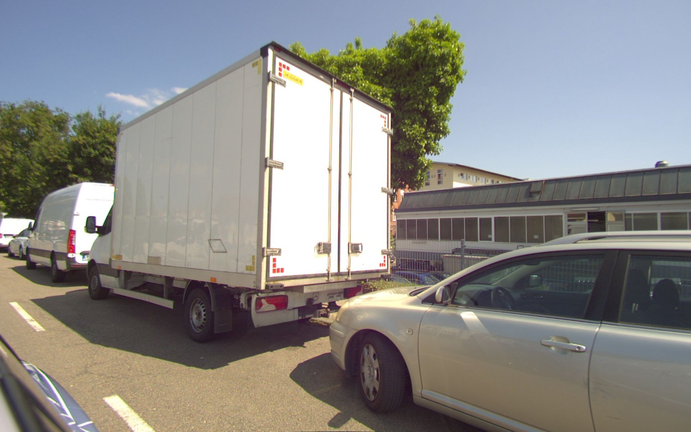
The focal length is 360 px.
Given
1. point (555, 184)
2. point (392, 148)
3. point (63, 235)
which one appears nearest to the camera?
point (392, 148)

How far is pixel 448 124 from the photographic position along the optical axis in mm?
7962

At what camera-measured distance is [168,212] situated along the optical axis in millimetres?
4975

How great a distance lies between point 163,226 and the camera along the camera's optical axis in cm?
497

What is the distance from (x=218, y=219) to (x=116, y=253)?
3.20 m

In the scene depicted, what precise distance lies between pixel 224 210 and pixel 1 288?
722 centimetres

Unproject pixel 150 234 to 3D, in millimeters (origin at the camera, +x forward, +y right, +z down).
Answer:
(5261, -2770, 285)

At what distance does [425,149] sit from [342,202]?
373cm

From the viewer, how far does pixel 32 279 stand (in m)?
9.17

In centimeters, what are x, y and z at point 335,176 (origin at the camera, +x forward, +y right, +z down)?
(437, -6, -46)

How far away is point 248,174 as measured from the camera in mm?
3801

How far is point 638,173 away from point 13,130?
4957 centimetres

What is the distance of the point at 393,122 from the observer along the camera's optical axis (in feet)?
17.6

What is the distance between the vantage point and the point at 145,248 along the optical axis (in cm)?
535

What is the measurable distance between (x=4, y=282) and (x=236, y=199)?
27.8 feet

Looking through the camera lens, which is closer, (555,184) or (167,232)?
(167,232)

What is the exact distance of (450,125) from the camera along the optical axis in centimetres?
813

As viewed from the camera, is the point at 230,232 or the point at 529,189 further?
the point at 529,189

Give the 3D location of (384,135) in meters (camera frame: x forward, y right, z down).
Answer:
(5.27, 0.65, -1.13)

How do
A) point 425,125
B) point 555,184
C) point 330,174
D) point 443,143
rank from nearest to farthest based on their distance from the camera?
point 330,174, point 425,125, point 443,143, point 555,184

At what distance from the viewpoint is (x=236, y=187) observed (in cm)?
395

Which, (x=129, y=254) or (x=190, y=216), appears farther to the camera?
(x=129, y=254)

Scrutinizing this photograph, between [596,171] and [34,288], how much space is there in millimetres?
29780
